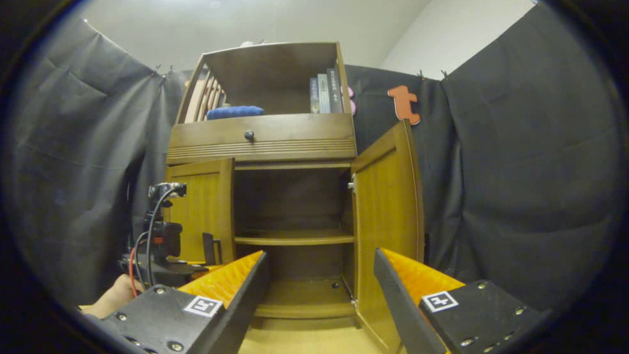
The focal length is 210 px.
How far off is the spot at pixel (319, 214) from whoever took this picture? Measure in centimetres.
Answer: ~84.6 centimetres.
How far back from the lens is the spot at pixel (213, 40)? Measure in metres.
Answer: ~1.634 metres.
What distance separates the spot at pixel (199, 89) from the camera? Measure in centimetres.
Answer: ~79.3 centimetres.
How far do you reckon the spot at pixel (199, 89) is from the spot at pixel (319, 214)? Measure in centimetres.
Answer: ~88.7 centimetres.
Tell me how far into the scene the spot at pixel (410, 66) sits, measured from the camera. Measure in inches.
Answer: ~63.2 inches.
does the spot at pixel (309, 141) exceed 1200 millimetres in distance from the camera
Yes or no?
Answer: No.
